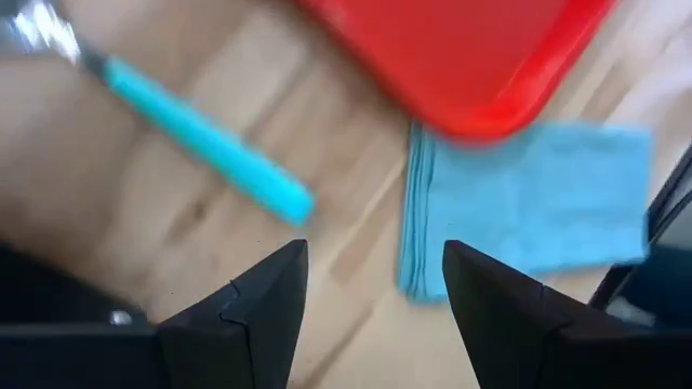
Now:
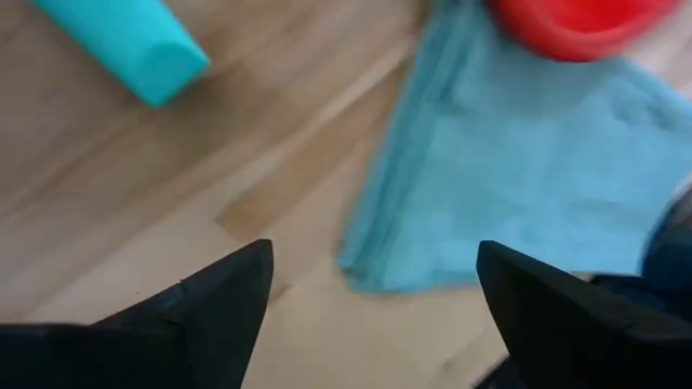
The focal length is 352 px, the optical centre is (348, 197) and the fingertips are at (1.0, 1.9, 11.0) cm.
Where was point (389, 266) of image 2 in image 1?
[431, 284]
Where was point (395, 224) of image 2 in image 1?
[424, 257]
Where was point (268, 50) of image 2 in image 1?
[336, 183]
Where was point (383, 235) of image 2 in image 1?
[419, 265]
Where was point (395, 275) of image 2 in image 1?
[432, 289]
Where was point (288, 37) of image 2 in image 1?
[344, 174]
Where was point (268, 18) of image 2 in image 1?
[334, 170]
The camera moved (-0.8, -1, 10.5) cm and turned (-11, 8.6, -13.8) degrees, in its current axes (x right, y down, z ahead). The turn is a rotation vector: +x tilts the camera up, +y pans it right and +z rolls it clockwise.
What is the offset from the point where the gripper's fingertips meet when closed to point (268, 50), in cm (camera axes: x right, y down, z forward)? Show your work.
Same point in image 1: (336, 183)
Lens distortion: small
Without the rotation = (336, 183) rotated by (11, -8.6, 13.8) degrees = (294, 105)
Parallax in y = 105 - 50 = 55 px
Pixels from centre = 105 - 197 = -92 px
Depth = (focal length * move down - pixels from centre * move ahead) / parallax = (352 * (-1) - (-92) * 10.5) / 55 = (-352 - (-966)) / 55 = 614 / 55 = 11.2 cm
Right of the camera = (x - centre x) * depth / focal length = (268 - 348) * 11.2 / 352 = -2.5 cm
Down from the camera = (y - centre y) * depth / focal length = (50 - 197) * 11.2 / 352 = -4.7 cm
From the fingertips = (right, down, depth) - fingertips = (-2.5, -4.7, 11.2) - (1.0, 1.9, 11.0) = (-3.5, -6.6, 0.2) cm
Would the fingertips close on that exact spot? no
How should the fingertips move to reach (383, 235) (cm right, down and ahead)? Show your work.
Same point in image 1: (419, 265)
Lens distortion: small
Without the rotation = (419, 265) rotated by (11, -8.6, 13.8) degrees = (355, 205)
Parallax in y = 205 - 235 = -30 px
Pixels from centre = 205 - 197 = 8 px
Depth = (focal length * move down - pixels from centre * move ahead) / parallax = (352 * (-1) - 8 * 10.5) / (-30) = (-352 - 84) / (-30) = -436 / (-30) = 14.5 cm
Right of the camera = (x - centre x) * depth / focal length = (383 - 348) * 14.5 / 352 = 1.4 cm
Down from the camera = (y - centre y) * depth / focal length = (235 - 197) * 14.5 / 352 = 1.6 cm
From the fingertips = (right, down, depth) - fingertips = (1.4, 1.6, 14.5) - (1.0, 1.9, 11.0) = (0.4, -0.3, 3.5) cm
Would the fingertips close on that exact spot? no
